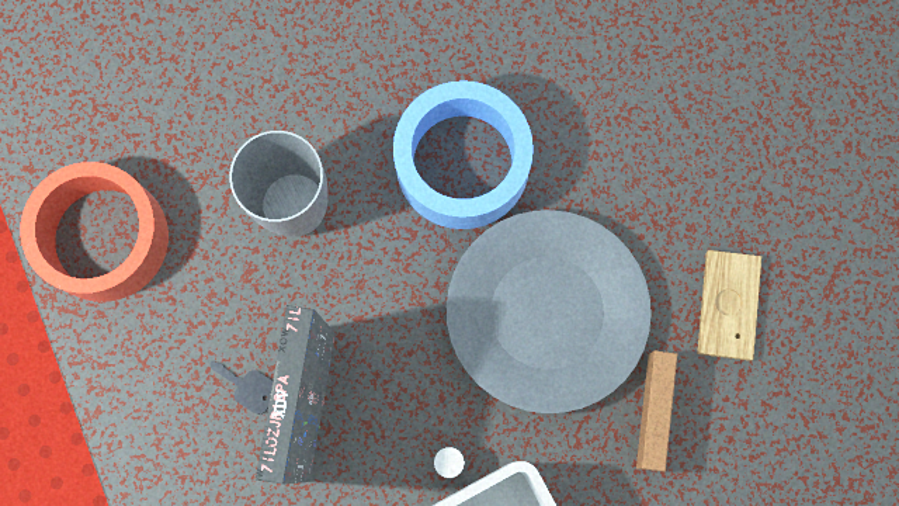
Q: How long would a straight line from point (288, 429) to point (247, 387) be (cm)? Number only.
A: 15.7
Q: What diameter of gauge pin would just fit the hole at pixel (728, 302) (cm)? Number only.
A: 2.0
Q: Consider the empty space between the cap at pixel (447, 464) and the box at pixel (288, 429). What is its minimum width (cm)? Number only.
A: 8.9
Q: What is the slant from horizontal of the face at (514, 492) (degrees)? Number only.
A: 0
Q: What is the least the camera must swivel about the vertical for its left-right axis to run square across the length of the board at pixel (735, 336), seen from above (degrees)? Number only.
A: 9
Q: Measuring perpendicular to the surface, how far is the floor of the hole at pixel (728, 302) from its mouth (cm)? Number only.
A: 0.3
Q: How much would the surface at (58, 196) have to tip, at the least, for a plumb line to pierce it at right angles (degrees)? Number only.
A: 89
